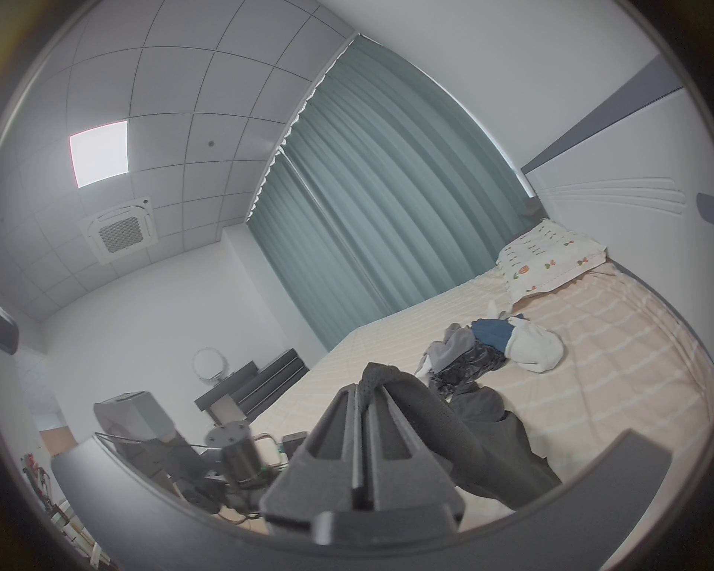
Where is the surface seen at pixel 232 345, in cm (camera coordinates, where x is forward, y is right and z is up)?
(264.1, -194.8, -93.7)

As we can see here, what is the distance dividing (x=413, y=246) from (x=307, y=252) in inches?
57.74

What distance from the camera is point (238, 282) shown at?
10.110 feet

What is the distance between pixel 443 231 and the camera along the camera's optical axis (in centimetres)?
155.7

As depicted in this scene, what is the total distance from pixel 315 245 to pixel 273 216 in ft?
3.105

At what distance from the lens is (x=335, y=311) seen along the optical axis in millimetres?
2754

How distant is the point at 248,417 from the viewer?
7.014ft

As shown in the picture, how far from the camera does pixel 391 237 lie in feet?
6.071

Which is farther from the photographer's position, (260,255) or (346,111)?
(260,255)

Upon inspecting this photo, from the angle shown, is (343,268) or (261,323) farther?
(261,323)

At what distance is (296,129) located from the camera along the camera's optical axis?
6.223ft

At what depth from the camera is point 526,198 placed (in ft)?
3.562

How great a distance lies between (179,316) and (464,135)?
408.5cm

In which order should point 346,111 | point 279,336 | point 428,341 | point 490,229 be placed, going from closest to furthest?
point 428,341
point 490,229
point 346,111
point 279,336

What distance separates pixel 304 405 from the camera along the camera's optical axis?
102.5 centimetres

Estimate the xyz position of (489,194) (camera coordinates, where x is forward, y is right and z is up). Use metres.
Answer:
(1.238, 1.043, 0.713)

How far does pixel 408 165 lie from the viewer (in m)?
1.483

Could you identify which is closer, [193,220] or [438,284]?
[438,284]

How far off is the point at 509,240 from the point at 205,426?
4154 mm

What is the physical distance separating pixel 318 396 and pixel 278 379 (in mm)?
1968

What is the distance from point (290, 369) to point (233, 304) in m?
1.443

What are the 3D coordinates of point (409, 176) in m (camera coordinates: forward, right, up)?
(1.523, 0.465, 0.958)

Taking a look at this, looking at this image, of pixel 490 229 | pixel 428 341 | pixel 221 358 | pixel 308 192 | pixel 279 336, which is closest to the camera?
pixel 428 341
